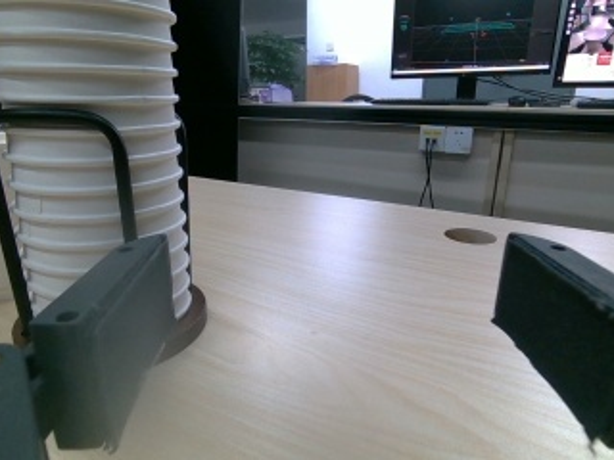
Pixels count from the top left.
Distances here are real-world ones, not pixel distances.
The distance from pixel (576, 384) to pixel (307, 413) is 13 cm.
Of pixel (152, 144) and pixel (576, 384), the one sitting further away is pixel (152, 144).
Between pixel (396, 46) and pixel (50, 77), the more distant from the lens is pixel (396, 46).
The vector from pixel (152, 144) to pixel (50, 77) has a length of 5 cm.
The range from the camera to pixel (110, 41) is 18 cm.
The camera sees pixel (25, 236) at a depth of 20 cm.
